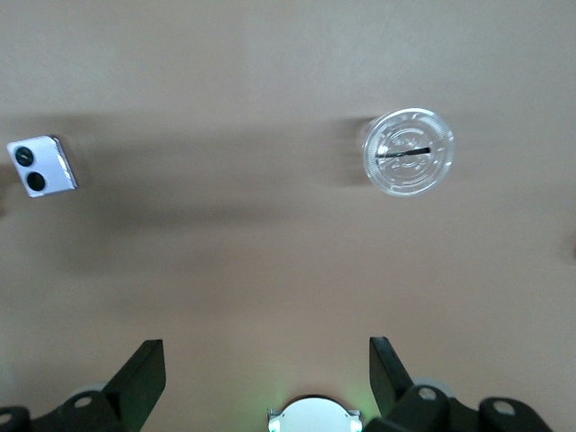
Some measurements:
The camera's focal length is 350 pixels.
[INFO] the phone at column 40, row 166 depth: 53.0 cm
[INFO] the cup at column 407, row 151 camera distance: 38.2 cm
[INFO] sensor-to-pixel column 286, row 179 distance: 53.9 cm
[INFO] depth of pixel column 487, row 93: 48.5 cm
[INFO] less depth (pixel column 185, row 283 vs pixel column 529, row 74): pixel column 529, row 74
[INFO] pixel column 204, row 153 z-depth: 53.1 cm
